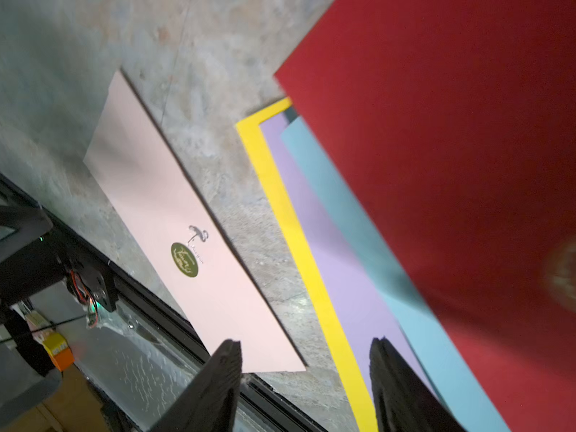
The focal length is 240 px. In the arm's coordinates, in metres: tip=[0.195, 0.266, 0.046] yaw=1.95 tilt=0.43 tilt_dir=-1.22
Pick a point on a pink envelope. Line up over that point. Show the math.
Pink envelope: pixel (130, 159)
Where the gripper would land: (337, 278)
Gap right in the image ≈ -0.154 m
Gap up in the image ≈ 0.044 m
Image right, in the arm's axes = (cos(yaw), sin(yaw)) = (cos(1.95), sin(1.95)) = (-0.370, 0.929)
Image up, in the arm's axes = (-sin(yaw), cos(yaw)) = (-0.929, -0.370)
Move = gap right · image right + gap up · image up = -0.154 · (-0.370, 0.929) + 0.044 · (-0.929, -0.370) = (0.016, -0.159) m
Target = tip + move = (0.195, 0.266) + (0.016, -0.159) = (0.211, 0.107) m
Length of the move = √(0.016² + (-0.159)²) = 0.160 m
Lined up before the move (within 0.02 m)? 0.160 ≥ 0.02, so no
